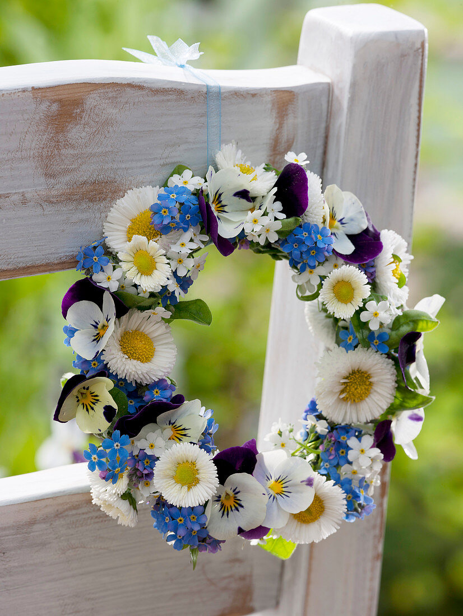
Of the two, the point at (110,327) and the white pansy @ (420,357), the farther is the white pansy @ (420,357).
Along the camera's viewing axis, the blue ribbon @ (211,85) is 0.385 m out.
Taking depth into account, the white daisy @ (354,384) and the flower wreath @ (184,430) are 0.082 m apart.
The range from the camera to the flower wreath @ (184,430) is 0.386 m.
